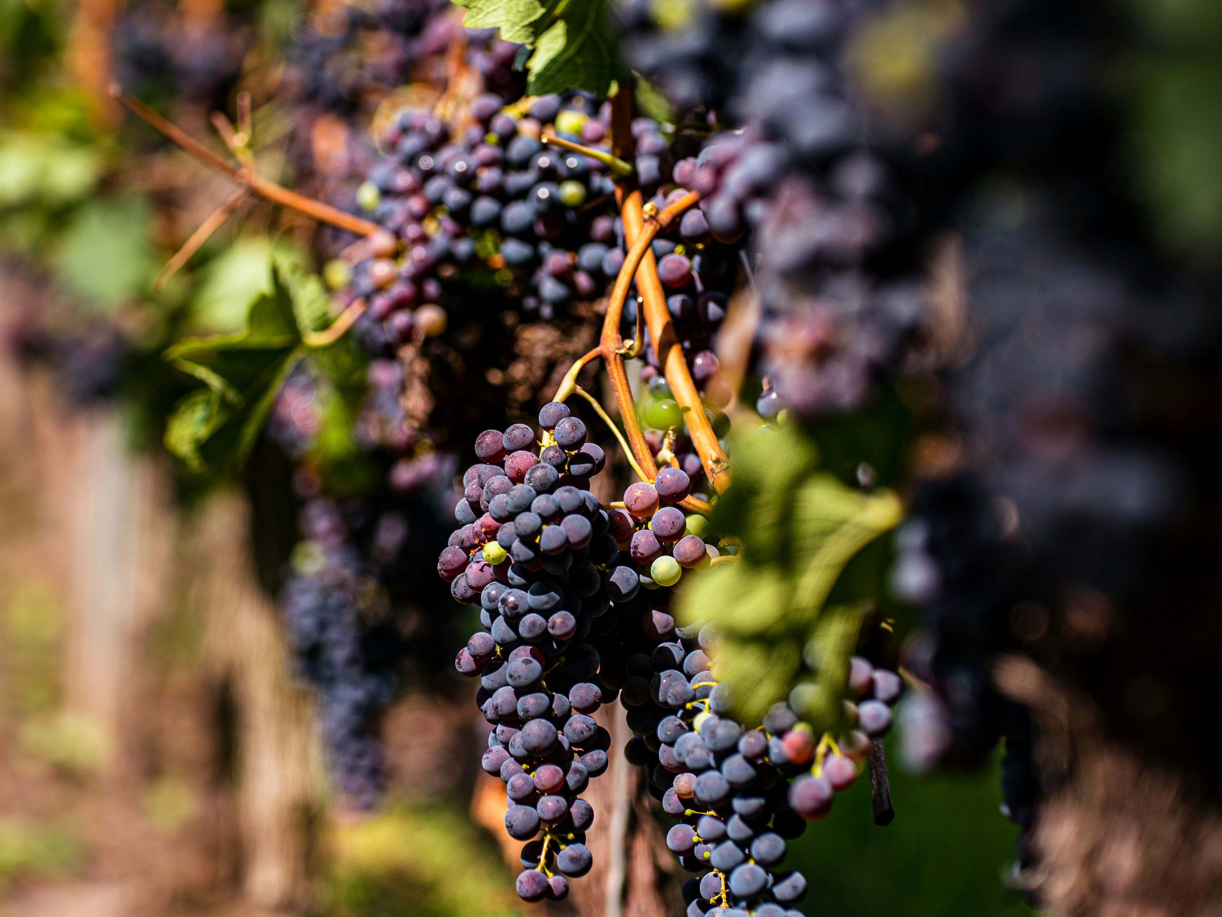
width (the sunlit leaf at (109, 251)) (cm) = 8
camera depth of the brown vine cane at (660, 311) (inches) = 17
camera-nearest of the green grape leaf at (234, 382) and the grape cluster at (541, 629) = grape cluster
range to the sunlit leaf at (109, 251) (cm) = 91
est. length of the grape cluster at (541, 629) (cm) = 16
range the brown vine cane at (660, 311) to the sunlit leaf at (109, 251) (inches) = 23
